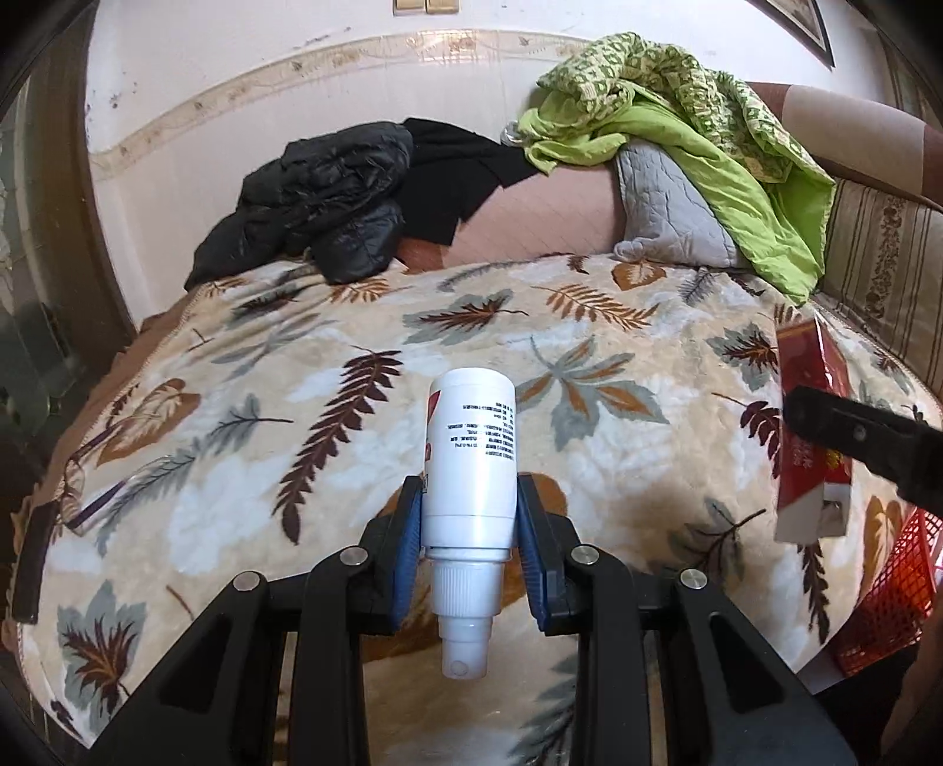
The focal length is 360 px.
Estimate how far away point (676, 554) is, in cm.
17.3
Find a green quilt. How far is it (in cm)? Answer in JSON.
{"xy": [708, 142], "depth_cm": 50.3}
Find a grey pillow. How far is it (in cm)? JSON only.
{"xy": [666, 207], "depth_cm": 54.9}
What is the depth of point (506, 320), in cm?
42.2
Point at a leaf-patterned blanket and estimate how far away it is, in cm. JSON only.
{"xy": [295, 425], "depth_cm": 29.0}
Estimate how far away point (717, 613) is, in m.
0.051
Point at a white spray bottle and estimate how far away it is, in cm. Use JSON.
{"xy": [472, 460], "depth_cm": 10.2}
